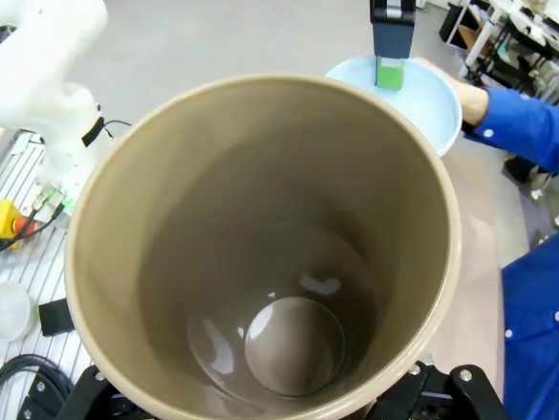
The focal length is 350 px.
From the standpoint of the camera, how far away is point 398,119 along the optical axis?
0.099 meters

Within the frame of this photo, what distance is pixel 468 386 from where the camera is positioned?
0.269 feet

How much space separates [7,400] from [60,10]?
64.6 centimetres

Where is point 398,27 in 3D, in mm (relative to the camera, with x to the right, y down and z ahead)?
(72, -111, 181)

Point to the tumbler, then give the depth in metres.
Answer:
(266,258), 0.166 metres

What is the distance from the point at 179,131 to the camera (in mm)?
118

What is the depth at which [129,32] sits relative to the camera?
2.160 m

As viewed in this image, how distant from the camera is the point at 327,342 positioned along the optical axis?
6.67 inches

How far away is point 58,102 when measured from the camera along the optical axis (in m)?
0.399

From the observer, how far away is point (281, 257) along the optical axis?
6.58 inches

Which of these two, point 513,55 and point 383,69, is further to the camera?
point 513,55

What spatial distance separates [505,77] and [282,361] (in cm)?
292.2

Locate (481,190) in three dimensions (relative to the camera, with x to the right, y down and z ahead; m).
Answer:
(0.400, -0.040, 0.609)

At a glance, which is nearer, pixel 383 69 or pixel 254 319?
pixel 254 319

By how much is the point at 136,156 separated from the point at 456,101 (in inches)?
9.17

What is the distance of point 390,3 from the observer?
0.176m

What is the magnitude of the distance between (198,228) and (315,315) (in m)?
0.079

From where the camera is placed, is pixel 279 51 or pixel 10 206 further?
pixel 279 51
